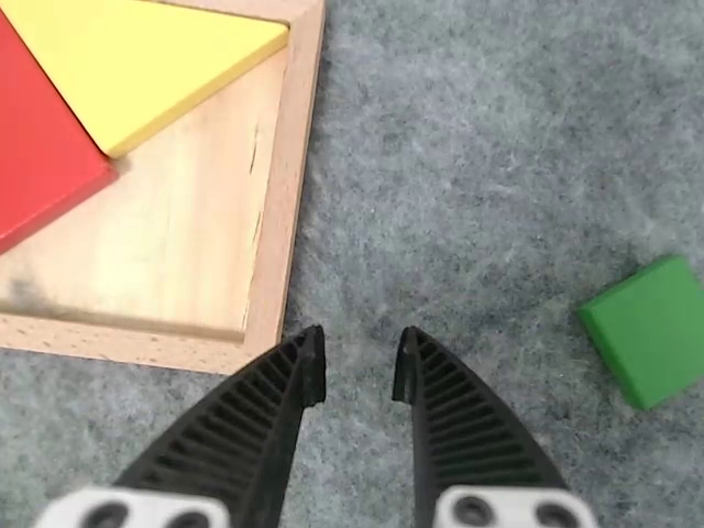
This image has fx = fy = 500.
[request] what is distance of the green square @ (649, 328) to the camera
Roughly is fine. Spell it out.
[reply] Six inches
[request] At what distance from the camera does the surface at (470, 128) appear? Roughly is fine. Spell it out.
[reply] Seven inches
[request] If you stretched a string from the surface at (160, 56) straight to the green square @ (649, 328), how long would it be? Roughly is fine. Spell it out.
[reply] Seven inches
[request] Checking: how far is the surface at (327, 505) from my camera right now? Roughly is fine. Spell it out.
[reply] Six inches
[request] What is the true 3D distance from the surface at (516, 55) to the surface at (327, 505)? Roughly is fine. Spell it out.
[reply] Six inches
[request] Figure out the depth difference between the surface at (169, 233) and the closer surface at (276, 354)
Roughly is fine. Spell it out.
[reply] Two inches
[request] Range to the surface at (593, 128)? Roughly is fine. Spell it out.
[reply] Seven inches
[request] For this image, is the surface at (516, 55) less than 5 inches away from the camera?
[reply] Nope
